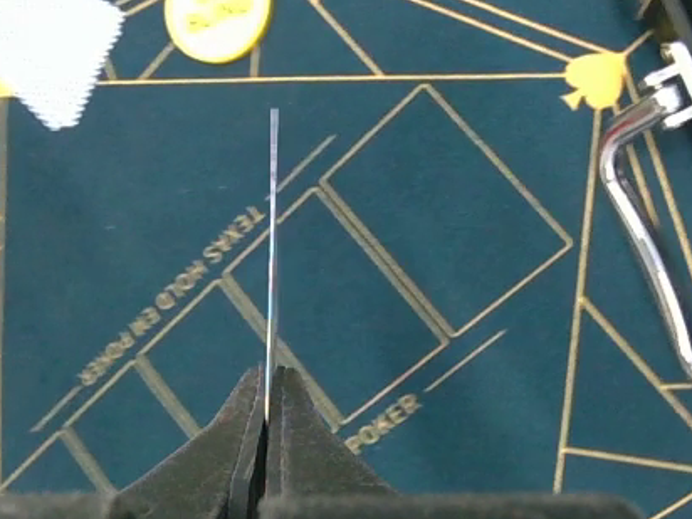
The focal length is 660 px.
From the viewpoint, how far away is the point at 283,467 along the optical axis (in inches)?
3.43

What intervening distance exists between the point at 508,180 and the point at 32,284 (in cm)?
24.5

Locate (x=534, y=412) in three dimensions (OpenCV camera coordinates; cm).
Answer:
(7.6, 6.2, 26.8)

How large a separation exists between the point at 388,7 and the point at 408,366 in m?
0.151

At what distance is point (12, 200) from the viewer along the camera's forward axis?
34.1cm

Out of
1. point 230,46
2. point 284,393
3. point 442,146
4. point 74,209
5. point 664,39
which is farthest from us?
point 74,209

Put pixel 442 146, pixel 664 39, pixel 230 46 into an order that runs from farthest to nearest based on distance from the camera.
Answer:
pixel 230 46 → pixel 442 146 → pixel 664 39

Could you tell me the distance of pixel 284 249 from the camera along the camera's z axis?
29.7 cm

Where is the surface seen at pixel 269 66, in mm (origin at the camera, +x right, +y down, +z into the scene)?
(-34, -86, 298)

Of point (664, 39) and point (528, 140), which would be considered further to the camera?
point (528, 140)

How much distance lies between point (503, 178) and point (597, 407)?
97 millimetres

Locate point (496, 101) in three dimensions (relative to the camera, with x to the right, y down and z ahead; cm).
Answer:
(6.0, -6.3, 27.1)

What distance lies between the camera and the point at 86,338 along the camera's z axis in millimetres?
329

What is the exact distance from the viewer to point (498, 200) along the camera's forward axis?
0.889 feet

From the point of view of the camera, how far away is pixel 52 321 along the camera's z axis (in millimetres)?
335

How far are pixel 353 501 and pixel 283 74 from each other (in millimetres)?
280

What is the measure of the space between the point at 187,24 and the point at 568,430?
0.801 feet

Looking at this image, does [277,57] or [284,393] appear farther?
[277,57]

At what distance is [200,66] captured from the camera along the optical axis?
0.307 meters

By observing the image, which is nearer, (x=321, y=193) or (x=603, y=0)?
(x=603, y=0)

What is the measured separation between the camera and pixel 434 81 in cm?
27.7

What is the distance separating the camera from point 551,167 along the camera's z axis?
10.44 inches

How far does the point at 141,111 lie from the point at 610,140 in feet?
0.685
